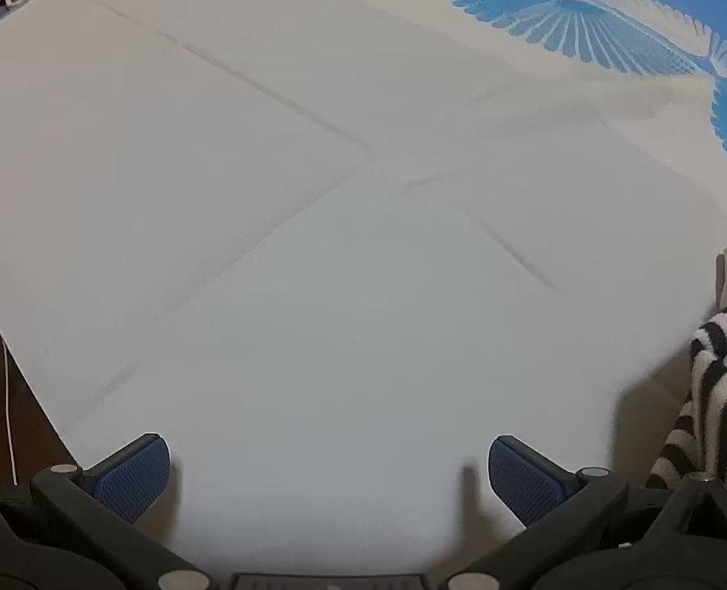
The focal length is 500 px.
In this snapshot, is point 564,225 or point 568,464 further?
point 564,225

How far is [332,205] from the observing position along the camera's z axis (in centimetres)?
23.9

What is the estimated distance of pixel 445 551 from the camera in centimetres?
16.1

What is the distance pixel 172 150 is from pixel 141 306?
0.100 m

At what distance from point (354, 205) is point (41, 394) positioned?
0.563 feet

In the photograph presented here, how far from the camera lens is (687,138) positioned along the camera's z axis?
0.974 ft

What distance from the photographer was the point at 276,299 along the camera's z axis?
211mm

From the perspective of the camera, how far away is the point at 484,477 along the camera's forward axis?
176mm

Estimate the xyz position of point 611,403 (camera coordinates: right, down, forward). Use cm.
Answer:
(10.9, 4.6, 19.4)

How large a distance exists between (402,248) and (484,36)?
220 millimetres

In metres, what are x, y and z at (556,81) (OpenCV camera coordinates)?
(0.139, -0.153, 0.312)

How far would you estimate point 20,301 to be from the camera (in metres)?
0.203

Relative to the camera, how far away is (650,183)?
26.6 cm

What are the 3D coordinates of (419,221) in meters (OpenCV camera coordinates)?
(0.027, -0.036, 0.237)

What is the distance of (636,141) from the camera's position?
0.937ft

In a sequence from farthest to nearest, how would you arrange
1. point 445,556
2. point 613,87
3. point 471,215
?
point 613,87
point 471,215
point 445,556

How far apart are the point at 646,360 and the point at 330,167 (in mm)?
184

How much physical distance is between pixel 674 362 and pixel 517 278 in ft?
0.297

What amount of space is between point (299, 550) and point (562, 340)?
14.1 cm

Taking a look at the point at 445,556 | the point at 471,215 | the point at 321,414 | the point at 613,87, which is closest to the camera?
the point at 445,556

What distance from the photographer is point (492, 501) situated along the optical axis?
6.75 inches

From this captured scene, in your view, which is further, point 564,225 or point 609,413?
point 564,225

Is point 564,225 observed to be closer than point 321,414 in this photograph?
No
